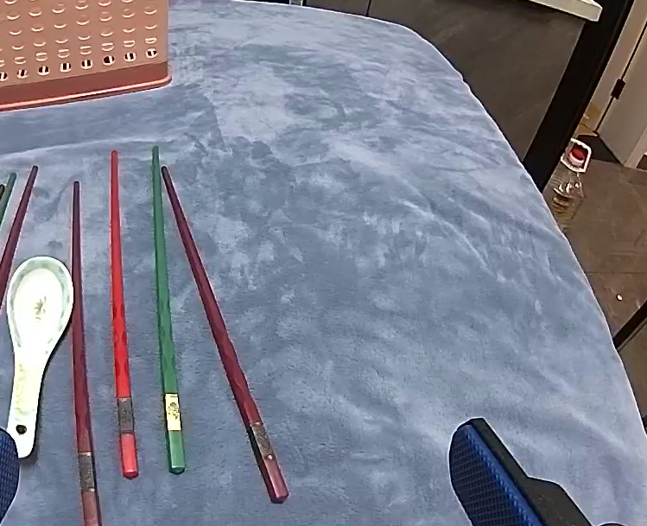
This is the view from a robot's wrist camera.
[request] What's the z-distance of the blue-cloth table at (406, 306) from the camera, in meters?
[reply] 0.323
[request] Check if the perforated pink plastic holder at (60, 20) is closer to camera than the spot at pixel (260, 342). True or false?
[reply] False.
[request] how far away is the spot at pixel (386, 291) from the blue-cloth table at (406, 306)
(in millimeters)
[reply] 15
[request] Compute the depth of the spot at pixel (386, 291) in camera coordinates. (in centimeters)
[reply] 32.7
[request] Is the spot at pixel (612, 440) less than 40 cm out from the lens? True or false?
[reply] True.
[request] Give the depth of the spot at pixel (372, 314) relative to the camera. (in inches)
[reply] 12.4
